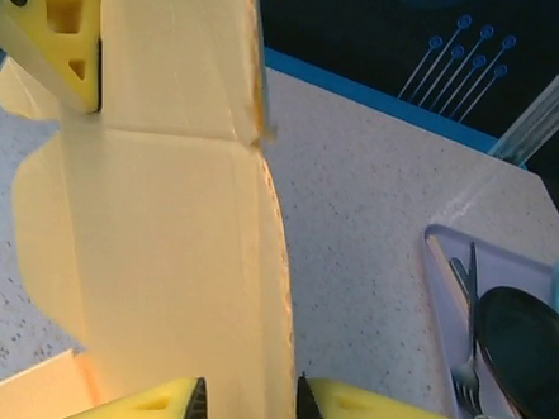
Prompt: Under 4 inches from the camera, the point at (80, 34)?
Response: No

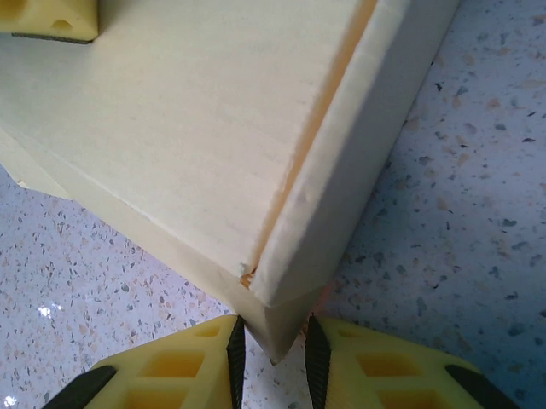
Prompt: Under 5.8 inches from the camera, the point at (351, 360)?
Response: Yes

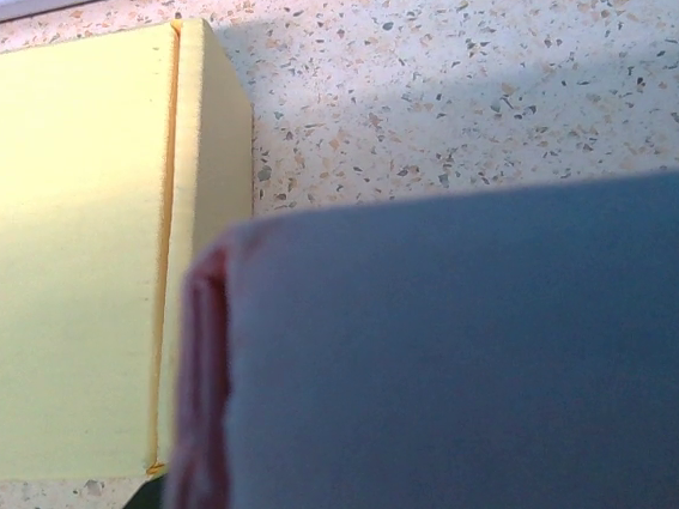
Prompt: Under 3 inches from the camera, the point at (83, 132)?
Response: No

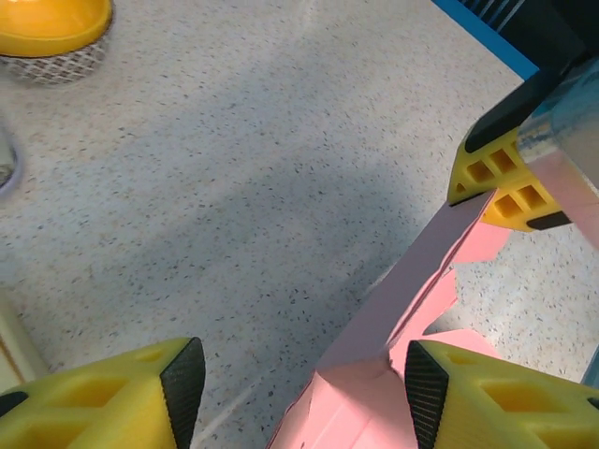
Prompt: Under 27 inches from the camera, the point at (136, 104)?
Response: Yes

